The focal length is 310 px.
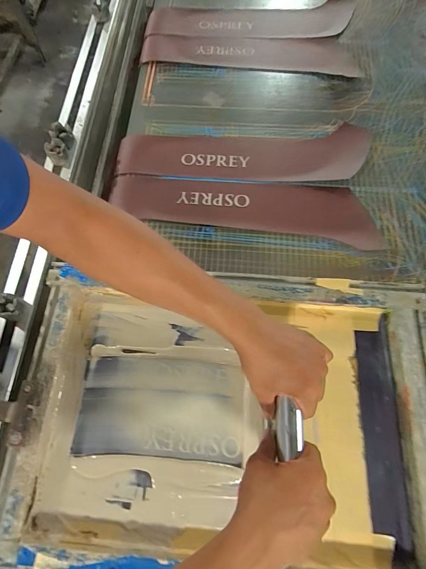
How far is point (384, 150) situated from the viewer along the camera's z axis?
616 millimetres

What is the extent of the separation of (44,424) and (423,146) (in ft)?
2.68

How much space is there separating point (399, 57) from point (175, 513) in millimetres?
985

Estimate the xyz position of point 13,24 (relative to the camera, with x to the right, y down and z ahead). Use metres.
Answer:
(-1.056, -1.366, 1.609)

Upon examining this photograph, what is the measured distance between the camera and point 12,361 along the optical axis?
0.42 metres

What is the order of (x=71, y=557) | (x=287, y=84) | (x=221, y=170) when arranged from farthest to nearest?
(x=287, y=84) > (x=221, y=170) > (x=71, y=557)

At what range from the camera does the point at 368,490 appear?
0.39 metres

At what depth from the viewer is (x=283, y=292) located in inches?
18.16

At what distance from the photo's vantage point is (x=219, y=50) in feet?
2.31

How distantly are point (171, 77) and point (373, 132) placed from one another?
1.422 feet

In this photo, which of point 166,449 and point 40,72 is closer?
point 166,449

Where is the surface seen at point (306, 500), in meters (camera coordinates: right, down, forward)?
(0.081, 0.188, 0.266)

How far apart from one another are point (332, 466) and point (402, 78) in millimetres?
793

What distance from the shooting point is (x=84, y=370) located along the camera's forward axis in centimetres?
43.4

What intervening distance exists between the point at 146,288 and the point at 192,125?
0.45 meters

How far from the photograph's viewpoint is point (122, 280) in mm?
296

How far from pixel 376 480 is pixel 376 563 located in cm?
8.6

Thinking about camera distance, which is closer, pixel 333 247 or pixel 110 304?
pixel 110 304

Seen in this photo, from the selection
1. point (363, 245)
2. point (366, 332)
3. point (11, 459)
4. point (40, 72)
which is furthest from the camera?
point (40, 72)

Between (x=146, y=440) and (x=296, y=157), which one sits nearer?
(x=146, y=440)

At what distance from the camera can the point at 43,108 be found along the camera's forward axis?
5.343ft

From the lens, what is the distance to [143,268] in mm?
291

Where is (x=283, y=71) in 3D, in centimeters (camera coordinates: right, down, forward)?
(15.0, -45.8, 67.9)
